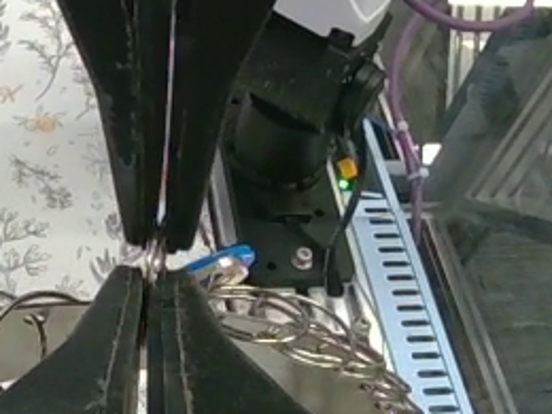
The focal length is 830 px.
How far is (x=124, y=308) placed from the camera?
0.116 meters

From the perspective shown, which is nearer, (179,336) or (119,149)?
(179,336)

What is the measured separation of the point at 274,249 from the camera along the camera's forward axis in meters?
0.525

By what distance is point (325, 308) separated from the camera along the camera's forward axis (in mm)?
511

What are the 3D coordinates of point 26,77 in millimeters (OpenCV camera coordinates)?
(-181, -94, 578)

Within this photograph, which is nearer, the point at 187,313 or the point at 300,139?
the point at 187,313

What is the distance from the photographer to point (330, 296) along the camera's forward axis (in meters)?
0.524

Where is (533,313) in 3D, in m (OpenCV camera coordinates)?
(0.163, 0.067, 0.556)

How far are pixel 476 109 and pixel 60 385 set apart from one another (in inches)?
24.12

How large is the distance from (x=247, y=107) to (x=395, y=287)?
148 mm

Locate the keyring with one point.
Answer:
(156, 262)

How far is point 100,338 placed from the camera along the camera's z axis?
10.3 centimetres

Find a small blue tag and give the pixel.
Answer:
(243, 255)

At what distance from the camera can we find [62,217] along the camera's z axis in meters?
0.512

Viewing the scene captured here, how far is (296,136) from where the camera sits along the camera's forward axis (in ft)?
1.684

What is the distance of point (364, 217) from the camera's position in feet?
1.876

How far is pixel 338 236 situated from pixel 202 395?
0.457 metres

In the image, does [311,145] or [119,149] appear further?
[311,145]

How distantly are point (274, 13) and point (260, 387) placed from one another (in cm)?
37.6
